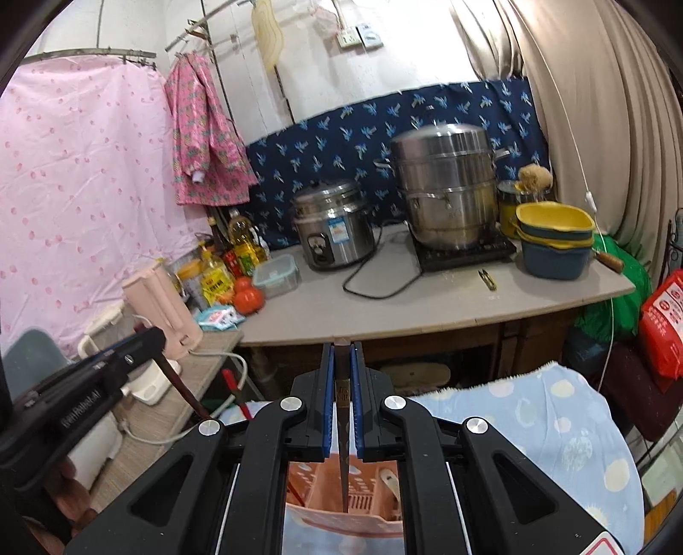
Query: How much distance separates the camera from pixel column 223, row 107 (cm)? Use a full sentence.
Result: The range from the camera to pixel column 223, row 107 is 94.6cm.
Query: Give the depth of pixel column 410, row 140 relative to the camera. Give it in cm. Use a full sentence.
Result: The distance between the lens and pixel column 410, row 140 is 55.3cm.
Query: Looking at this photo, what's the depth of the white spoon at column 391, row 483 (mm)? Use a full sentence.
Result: The z-distance from the camera to the white spoon at column 391, row 483 is 213mm.
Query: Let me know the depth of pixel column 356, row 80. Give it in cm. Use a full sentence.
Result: Relative to the camera, pixel column 356, row 80 sits at a depth of 83.3cm.
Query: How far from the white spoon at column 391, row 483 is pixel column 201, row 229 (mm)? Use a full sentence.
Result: A string stretched from pixel column 201, row 229 to the white spoon at column 391, row 483 would measure 1078mm.
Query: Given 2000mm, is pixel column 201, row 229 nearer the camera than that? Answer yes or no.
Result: yes
